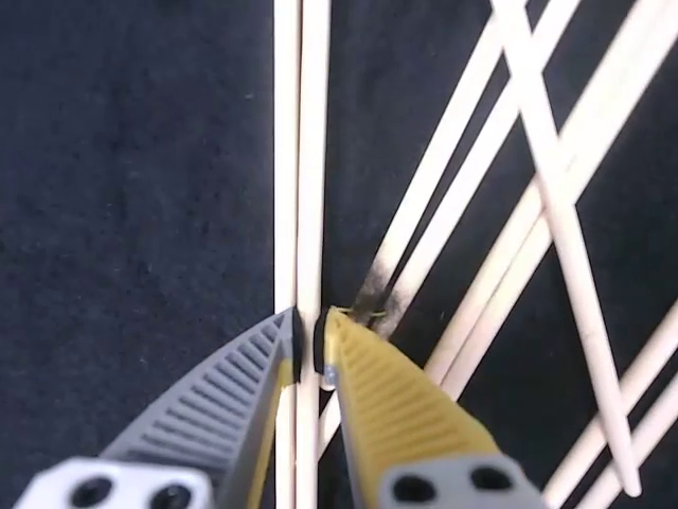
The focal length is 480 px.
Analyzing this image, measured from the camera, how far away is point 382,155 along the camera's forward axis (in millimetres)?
124

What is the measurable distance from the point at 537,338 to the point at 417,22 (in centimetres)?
8.6

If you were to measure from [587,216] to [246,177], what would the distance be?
87mm

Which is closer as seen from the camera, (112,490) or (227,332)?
(112,490)

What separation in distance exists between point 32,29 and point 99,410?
0.109 metres

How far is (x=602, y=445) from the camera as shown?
13.7 centimetres

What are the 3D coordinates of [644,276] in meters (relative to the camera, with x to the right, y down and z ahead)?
(0.080, 0.007, 0.122)

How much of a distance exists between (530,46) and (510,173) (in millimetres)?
29

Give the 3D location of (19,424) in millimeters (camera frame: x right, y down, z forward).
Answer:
(-97, 56, 152)

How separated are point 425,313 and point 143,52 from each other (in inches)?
3.91

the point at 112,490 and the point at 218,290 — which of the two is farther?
the point at 218,290

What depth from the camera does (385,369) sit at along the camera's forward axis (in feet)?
0.343

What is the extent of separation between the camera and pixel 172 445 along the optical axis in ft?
0.277

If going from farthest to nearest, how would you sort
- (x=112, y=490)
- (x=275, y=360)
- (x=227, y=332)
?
(x=227, y=332), (x=275, y=360), (x=112, y=490)

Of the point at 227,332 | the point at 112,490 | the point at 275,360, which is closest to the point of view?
the point at 112,490

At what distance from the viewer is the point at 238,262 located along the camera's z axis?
0.445 ft

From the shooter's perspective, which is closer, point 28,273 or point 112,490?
point 112,490

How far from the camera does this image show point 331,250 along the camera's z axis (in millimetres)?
133

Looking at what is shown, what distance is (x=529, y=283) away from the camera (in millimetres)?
126

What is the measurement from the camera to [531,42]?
11.0 cm

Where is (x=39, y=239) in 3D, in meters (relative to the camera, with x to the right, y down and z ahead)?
(-0.081, -0.003, 0.135)

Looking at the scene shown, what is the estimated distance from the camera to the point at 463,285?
0.129 metres

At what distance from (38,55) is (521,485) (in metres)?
0.140
